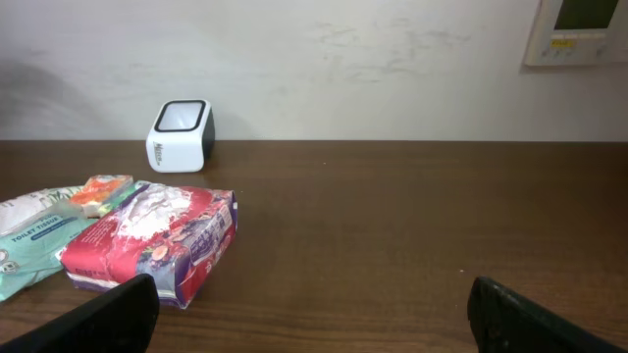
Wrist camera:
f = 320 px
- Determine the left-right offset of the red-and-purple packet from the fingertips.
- 0.139 meters to the left
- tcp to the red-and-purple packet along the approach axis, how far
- approx. 0.170 meters
